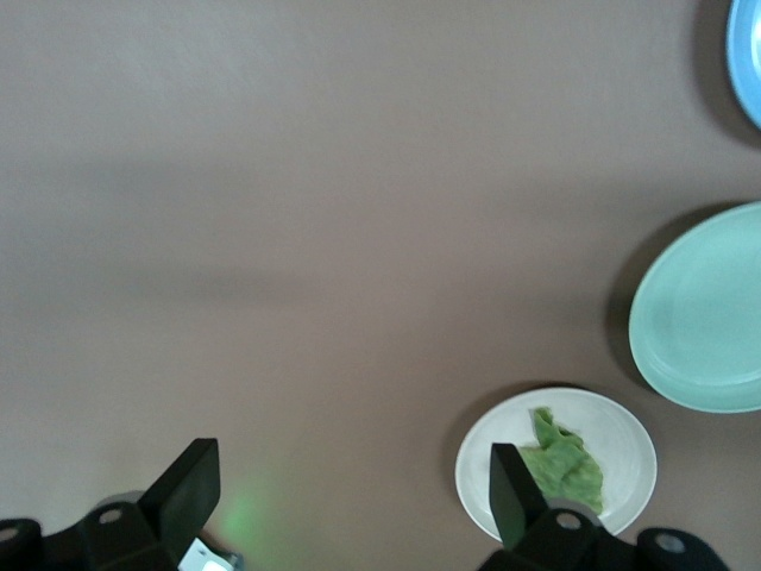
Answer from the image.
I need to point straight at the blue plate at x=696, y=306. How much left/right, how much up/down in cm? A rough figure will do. Right by 29cm and up by 3cm
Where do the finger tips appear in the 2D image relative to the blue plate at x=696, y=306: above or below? Below
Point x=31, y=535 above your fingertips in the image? No
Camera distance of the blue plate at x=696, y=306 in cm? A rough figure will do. About 41cm
